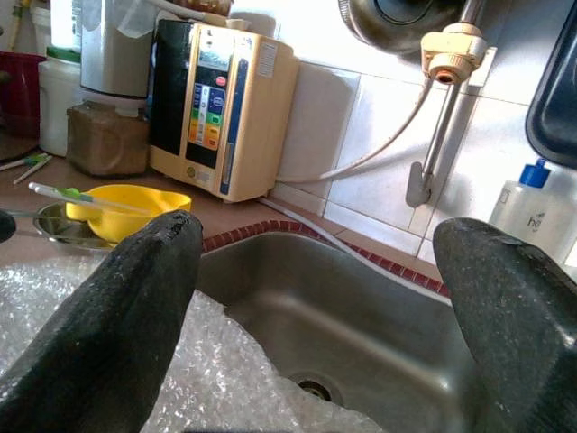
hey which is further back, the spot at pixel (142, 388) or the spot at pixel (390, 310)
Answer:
the spot at pixel (390, 310)
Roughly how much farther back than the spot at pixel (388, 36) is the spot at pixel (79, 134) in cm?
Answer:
10 cm
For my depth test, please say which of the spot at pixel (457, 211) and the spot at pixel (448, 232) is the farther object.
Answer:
the spot at pixel (457, 211)
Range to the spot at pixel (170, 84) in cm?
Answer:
64 cm
